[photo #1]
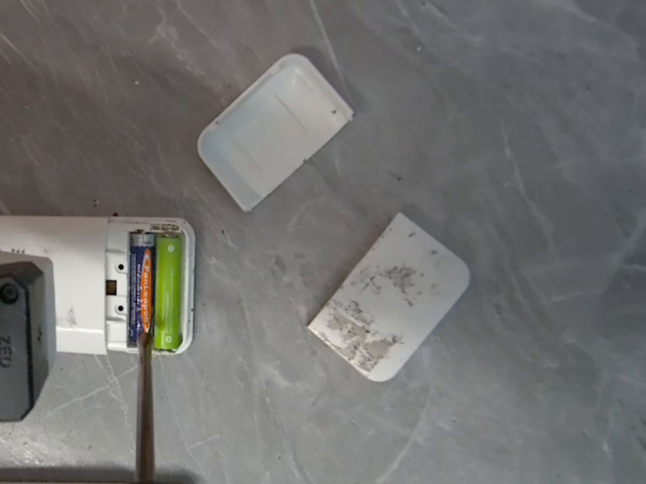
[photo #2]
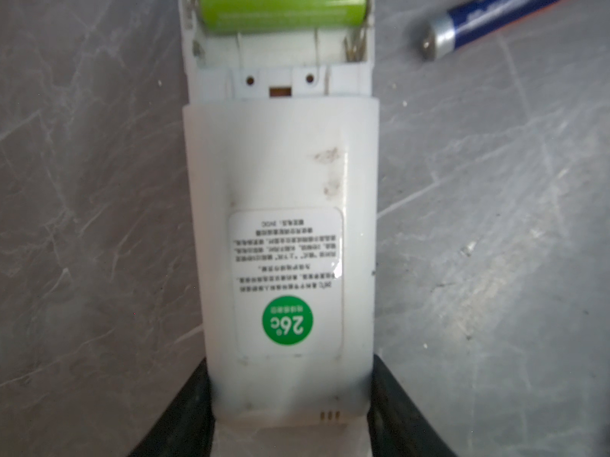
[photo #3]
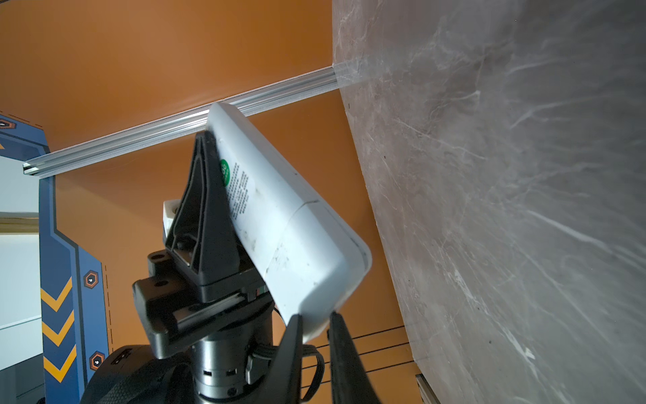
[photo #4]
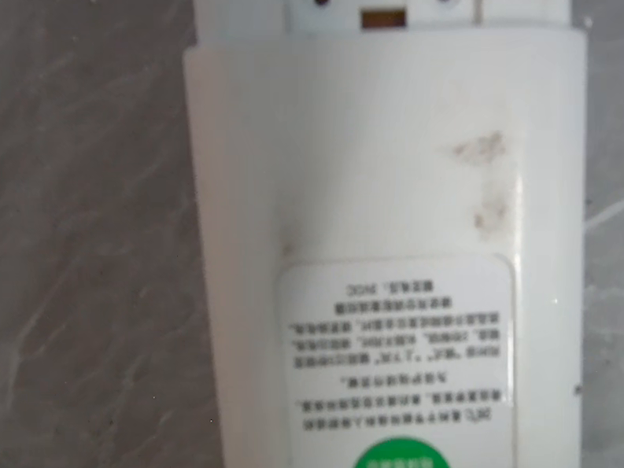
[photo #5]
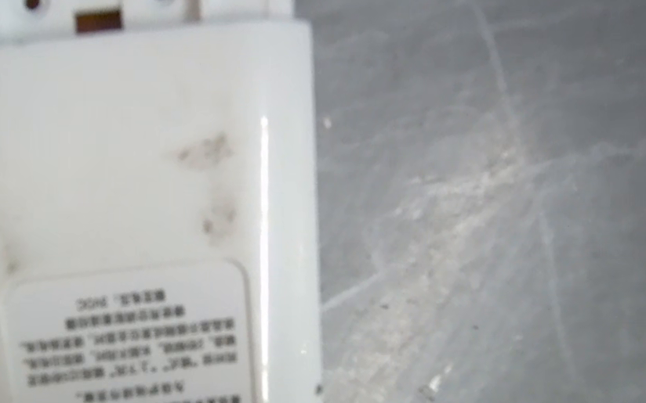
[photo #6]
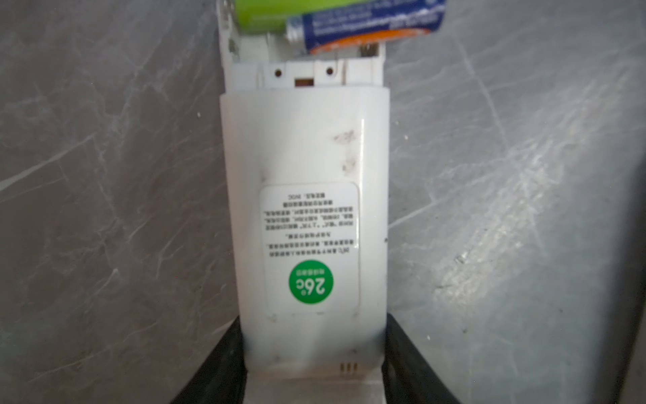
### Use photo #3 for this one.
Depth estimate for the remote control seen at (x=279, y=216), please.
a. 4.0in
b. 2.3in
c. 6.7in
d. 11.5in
a

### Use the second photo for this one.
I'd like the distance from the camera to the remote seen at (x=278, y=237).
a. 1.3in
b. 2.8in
b

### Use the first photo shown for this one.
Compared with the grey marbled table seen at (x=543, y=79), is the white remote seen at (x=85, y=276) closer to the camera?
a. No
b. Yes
b

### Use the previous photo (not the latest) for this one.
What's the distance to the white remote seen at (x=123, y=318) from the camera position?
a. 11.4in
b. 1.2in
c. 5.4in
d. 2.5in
d

